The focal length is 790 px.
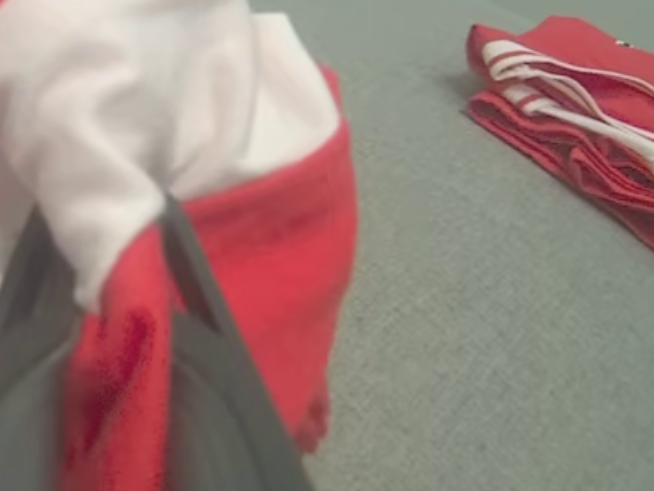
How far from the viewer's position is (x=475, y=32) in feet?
1.342

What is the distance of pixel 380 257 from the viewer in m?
0.285

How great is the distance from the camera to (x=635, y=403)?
0.977ft

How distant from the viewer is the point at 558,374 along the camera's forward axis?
287mm

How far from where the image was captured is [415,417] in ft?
0.792

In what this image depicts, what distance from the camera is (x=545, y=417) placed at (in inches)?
10.57

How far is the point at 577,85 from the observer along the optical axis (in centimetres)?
40.9

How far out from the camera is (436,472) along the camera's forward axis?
23.1 centimetres

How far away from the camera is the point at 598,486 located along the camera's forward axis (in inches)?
10.27
